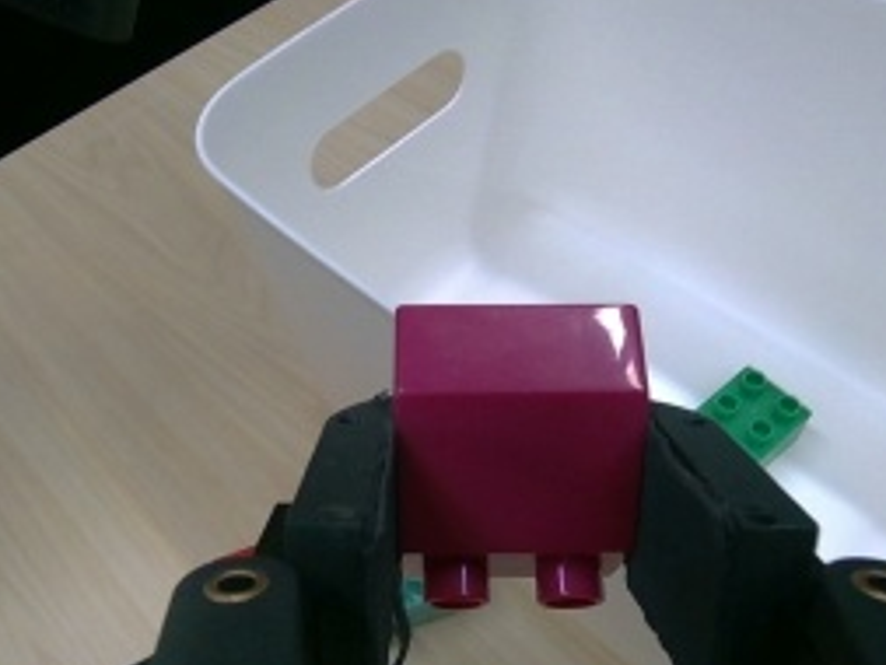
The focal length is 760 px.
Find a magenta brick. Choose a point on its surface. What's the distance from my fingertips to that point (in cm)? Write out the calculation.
Where the fingertips would meet: pixel (506, 453), depth ≈ 11.2 cm
Magenta brick: pixel (513, 446), depth ≈ 9.3 cm
Forward = object depth − fingertip depth = 9.3 − 11.2 = -1.9 cm
Right of the fingertips ≈ -0.1 cm
Down from the fingertips ≈ -0.2 cm
Total distance = √(forward² + right² + down²) = √((-1.9)² + (-0.1)² + (-0.2)²) = 1.9 cm
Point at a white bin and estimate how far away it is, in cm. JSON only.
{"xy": [285, 183], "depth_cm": 27.6}
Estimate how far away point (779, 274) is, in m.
0.326
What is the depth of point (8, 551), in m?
0.327
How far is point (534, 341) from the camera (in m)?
0.095
